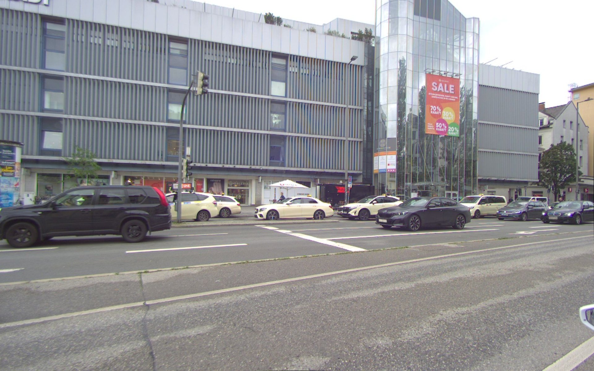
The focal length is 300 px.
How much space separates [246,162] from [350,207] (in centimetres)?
1886

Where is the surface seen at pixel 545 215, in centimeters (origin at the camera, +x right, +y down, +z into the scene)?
(1608, 177, 1988)

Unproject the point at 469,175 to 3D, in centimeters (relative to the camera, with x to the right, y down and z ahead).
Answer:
(2066, -141, 3704)

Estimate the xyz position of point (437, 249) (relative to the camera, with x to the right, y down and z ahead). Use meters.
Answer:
(3.38, 1.44, 7.43)

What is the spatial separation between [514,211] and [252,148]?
25.7 m

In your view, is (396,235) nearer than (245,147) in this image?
Yes

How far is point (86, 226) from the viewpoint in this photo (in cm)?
867

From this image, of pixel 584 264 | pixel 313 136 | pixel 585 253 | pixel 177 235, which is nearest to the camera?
pixel 584 264

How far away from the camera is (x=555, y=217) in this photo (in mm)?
19422

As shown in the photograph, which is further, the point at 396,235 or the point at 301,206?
the point at 301,206

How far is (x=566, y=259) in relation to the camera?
20.9 ft

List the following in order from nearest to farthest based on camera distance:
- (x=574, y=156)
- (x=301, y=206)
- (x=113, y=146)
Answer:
(x=301, y=206) < (x=113, y=146) < (x=574, y=156)

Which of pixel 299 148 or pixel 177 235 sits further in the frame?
pixel 299 148

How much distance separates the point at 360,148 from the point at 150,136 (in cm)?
2444

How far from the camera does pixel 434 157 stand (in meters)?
36.1

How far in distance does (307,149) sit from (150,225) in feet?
95.1

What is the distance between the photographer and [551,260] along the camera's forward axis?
6.22 meters

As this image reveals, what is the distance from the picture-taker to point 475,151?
37.6m

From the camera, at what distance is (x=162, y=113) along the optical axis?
3269cm

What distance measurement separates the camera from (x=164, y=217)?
9.48 metres

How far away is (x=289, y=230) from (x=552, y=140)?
221 feet

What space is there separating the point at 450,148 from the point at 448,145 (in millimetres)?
435

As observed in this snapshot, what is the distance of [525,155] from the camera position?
156 feet
